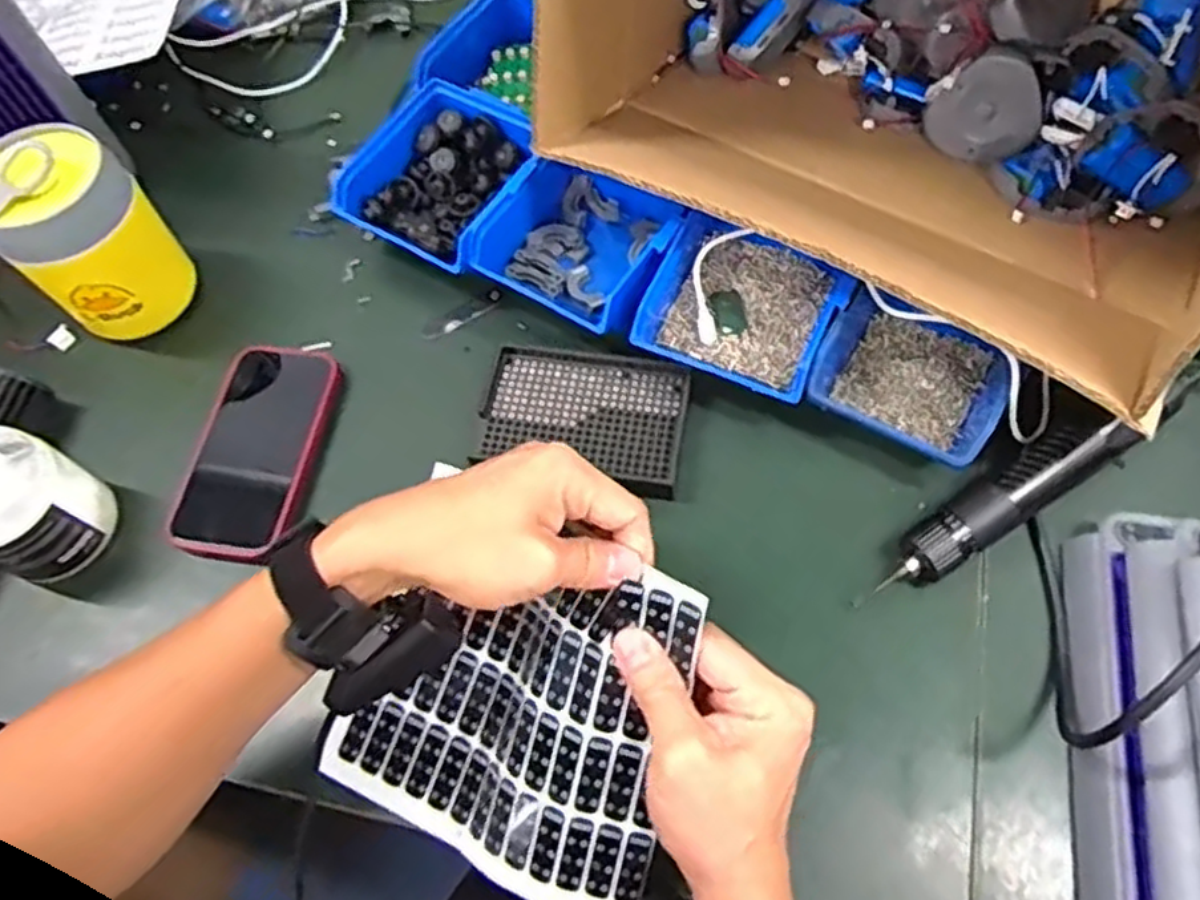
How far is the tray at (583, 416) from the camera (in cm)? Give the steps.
Opposite edges: (485, 395), (683, 435)
Physical span ≈ 13.3 cm
Span in pixels = √((683 − 485)² + (435 − 395)²) = 202 px
Focal length ≈ 860 px
Distance = focal length × physical span ÷ span in pixels = 860 × 13.3 ÷ 202 = 56.6 cm
